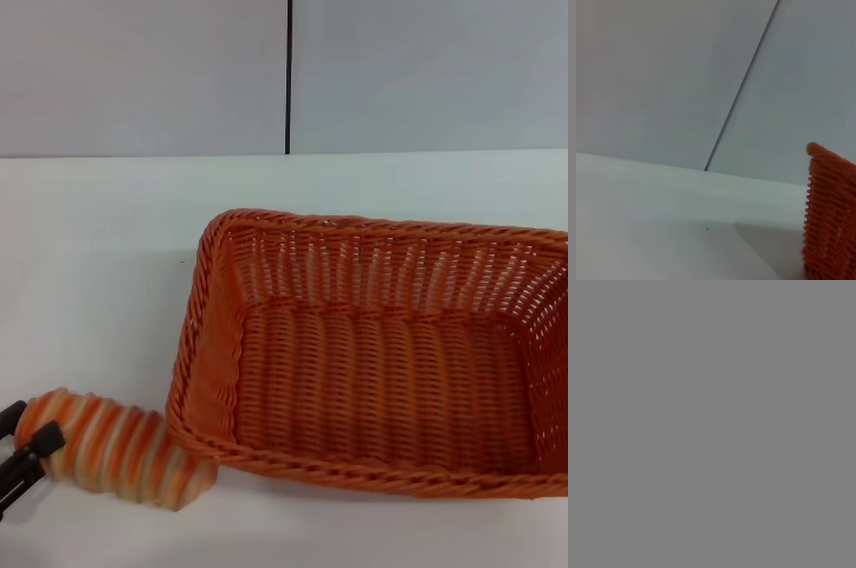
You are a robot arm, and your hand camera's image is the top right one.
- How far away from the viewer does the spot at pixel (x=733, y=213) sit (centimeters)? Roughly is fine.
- Roughly 42 cm.
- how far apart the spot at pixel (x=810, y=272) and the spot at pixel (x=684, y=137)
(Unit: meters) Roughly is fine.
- They're about 0.19 m apart.
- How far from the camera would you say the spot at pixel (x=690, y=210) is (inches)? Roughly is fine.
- I'd estimate 15 in.
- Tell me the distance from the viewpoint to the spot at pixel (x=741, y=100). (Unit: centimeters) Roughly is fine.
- About 48 cm.
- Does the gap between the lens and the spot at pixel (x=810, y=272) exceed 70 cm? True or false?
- False
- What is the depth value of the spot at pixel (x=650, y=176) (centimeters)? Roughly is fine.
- The spot at pixel (x=650, y=176) sits about 43 cm away.
